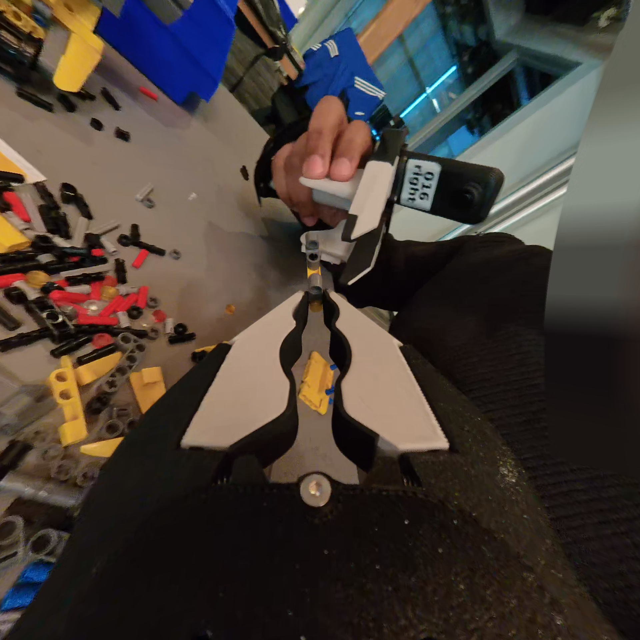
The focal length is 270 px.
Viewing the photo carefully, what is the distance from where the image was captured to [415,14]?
1.952 meters

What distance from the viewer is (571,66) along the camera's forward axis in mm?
2303

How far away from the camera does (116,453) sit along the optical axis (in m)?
0.062

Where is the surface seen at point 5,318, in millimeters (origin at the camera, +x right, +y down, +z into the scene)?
(-132, -1, 112)

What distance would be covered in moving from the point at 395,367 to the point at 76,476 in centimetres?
13.4

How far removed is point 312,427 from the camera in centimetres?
23.1

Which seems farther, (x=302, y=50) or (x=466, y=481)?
(x=302, y=50)

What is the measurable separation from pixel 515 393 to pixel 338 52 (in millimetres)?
2416

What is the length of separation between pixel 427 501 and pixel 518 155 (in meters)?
3.454

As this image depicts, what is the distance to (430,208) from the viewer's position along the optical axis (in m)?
0.252

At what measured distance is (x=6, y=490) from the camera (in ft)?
0.310

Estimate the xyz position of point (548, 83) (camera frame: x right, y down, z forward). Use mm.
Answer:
(2406, -2497, 2832)

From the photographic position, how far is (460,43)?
13.042 ft

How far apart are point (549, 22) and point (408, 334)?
425.6cm

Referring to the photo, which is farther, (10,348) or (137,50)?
(137,50)

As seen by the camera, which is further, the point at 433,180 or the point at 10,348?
the point at 433,180

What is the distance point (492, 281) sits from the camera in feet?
0.999

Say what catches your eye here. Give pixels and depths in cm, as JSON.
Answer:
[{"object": "blue bin", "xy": [166, 45], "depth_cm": 26.1}, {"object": "black sleeve", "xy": [467, 329], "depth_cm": 27.9}, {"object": "small assembly", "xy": [312, 268], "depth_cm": 14.8}]
